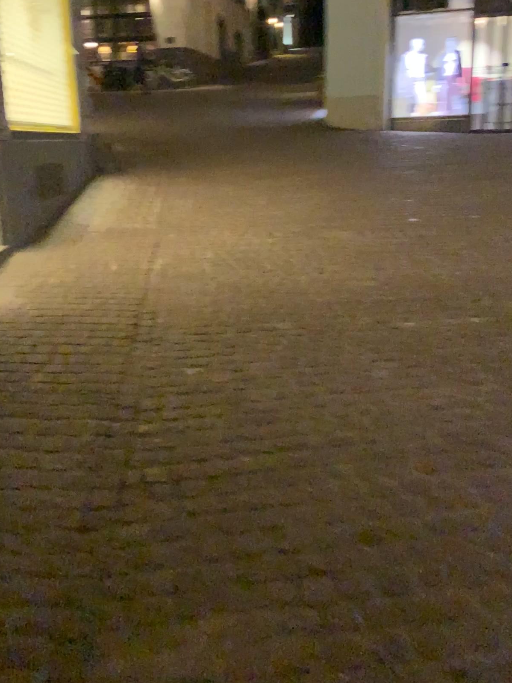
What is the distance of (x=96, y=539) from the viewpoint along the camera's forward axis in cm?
208

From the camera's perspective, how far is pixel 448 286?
165 inches

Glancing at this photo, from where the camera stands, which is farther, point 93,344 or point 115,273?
point 115,273

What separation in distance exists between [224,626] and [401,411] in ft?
4.24

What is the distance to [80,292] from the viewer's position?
4189mm

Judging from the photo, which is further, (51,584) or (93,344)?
(93,344)

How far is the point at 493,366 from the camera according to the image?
10.3ft

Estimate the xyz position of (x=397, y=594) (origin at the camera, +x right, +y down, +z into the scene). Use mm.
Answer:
(382, 680, 1843)

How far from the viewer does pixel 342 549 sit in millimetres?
2013

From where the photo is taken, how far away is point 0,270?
459 cm

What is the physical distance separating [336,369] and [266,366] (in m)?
0.33

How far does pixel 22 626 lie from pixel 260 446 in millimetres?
1058

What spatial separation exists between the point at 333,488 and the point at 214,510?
16.0 inches

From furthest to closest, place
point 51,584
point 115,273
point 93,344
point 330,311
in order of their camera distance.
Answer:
point 115,273
point 330,311
point 93,344
point 51,584

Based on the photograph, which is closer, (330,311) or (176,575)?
(176,575)

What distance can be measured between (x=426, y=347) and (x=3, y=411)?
197 cm

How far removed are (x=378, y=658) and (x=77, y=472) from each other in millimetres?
1234

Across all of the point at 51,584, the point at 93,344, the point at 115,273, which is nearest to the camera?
the point at 51,584

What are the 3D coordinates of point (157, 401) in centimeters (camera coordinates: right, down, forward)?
(-42, 26, 292)

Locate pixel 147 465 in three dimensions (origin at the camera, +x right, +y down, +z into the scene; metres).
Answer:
(-0.39, 0.45, 2.46)

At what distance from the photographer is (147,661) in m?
1.66

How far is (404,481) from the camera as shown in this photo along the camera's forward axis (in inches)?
91.1

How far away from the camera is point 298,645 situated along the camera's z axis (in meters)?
1.69
